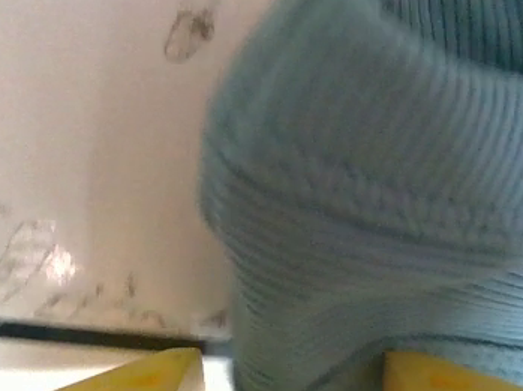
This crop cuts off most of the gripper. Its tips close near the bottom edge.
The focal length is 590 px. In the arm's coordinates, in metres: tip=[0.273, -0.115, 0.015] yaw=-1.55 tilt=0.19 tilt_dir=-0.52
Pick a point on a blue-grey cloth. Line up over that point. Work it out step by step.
Blue-grey cloth: pixel (481, 222)
Where the gripper would land: (292, 379)
Offset right in the picture ≈ 0.026 m
Offset up in the picture ≈ 0.028 m
Picture right, in the arm's axes = (cos(yaw), sin(yaw)) = (cos(-1.55), sin(-1.55)) = (0.021, -1.000)
Picture up, in the arm's axes = (-sin(yaw), cos(yaw)) = (1.000, 0.021)
Move = offset right × picture right + offset up × picture up = 0.026 × (0.021, -1.000) + 0.028 × (1.000, 0.021) = (0.029, -0.025) m
New position = tip + move = (0.273, -0.115) + (0.029, -0.025) = (0.302, -0.140) m
Distance to move = √(0.029² + (-0.025)²) = 0.038 m
Lined up to begin with (within 0.02 m)? 0.038 ≥ 0.02, so no
